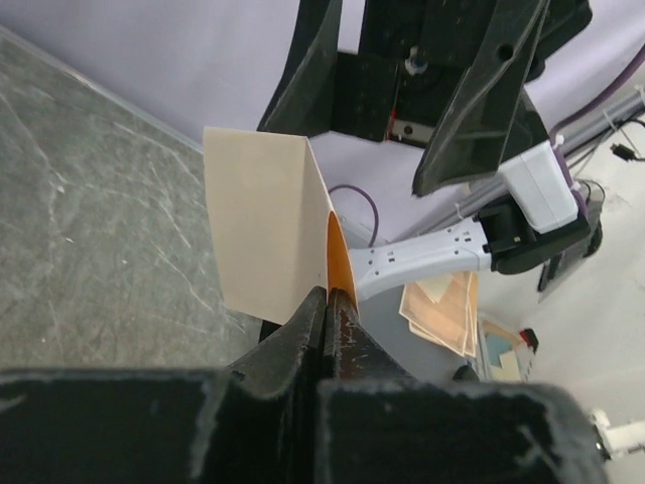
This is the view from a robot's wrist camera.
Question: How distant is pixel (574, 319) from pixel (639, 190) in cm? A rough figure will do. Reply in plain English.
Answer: I'd say 74 centimetres.

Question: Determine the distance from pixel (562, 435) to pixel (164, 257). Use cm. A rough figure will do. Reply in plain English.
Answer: Best guess: 64 centimetres.

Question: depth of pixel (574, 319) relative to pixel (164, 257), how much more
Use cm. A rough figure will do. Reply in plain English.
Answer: By about 103 centimetres.

